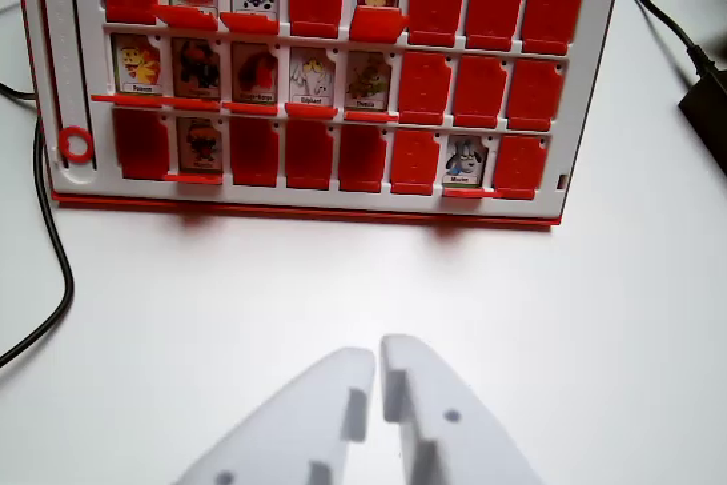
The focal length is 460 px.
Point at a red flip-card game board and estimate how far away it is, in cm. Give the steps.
Position in the image: (297, 200)
Edges: (40, 113), (587, 113)
Size in the image = 587 - 40 = 547 px
Physical size: about 30.4 cm
Distance = focal length * physical size / size in the image = 460 * 30.4 / 547 = 25.6 cm
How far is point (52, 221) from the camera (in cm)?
26.4
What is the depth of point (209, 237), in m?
0.275
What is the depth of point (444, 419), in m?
0.073
